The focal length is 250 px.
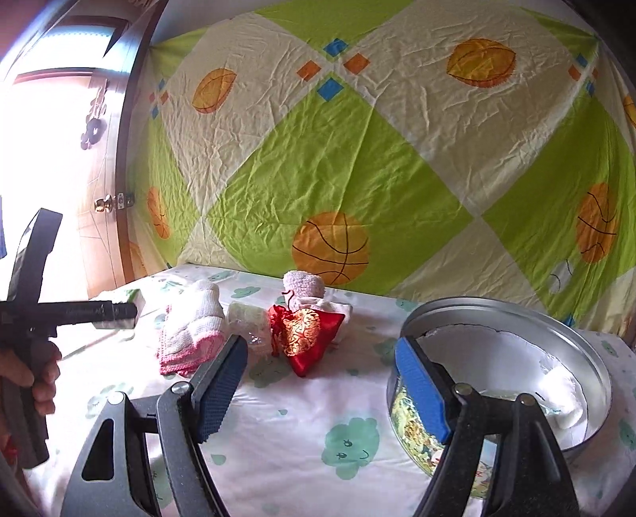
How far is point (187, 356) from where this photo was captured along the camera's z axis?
0.803ft

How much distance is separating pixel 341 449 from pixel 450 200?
0.37 m

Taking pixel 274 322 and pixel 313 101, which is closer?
pixel 274 322

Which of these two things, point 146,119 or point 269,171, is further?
point 146,119

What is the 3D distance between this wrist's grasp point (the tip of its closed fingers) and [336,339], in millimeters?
186

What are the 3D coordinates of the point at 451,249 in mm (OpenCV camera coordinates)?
(225, -42, 376)

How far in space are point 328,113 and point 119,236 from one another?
0.77 metres

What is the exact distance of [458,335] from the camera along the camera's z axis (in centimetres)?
29.6

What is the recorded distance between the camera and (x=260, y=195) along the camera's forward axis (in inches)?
17.70

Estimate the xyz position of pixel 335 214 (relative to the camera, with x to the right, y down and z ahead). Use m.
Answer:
(0.025, -0.101, 0.409)

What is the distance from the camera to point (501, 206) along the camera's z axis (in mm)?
311

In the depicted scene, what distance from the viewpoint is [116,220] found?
598 millimetres

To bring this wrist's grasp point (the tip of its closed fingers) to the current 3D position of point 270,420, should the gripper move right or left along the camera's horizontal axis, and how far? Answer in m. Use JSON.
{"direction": "left", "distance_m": 0.047}

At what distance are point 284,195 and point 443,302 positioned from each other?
32.4 cm

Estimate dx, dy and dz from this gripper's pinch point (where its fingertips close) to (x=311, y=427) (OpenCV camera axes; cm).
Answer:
(-0.9, 9.8, 5.5)

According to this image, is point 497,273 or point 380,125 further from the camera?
point 497,273

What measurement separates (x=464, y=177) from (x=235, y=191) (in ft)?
1.42

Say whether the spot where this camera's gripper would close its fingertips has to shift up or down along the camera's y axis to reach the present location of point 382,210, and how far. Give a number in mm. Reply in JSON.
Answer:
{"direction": "up", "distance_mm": 139}

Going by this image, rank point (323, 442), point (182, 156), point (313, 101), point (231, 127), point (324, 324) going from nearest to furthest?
point (323, 442) < point (324, 324) < point (313, 101) < point (231, 127) < point (182, 156)

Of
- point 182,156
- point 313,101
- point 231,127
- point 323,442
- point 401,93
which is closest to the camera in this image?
point 323,442

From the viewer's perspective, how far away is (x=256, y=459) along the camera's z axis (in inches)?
5.78

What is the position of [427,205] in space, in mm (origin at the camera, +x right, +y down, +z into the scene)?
(170, -109, 353)

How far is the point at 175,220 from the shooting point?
1.913ft

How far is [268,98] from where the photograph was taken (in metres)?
0.38

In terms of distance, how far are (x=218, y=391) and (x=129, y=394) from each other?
21.7 centimetres

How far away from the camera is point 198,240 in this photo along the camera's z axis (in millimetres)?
569

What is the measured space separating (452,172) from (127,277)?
0.98 meters
